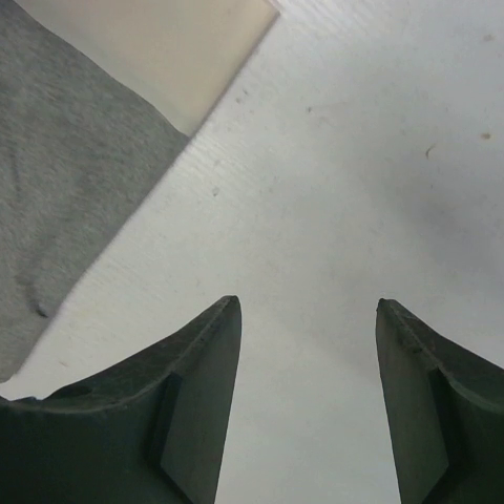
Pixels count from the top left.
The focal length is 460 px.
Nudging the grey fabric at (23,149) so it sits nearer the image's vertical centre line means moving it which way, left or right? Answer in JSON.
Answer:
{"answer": "right"}
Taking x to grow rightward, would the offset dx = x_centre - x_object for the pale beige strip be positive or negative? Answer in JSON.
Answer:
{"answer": "positive"}
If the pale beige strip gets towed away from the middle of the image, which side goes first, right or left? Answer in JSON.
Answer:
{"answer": "left"}
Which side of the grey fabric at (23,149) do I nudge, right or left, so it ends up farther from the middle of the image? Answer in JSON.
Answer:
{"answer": "right"}
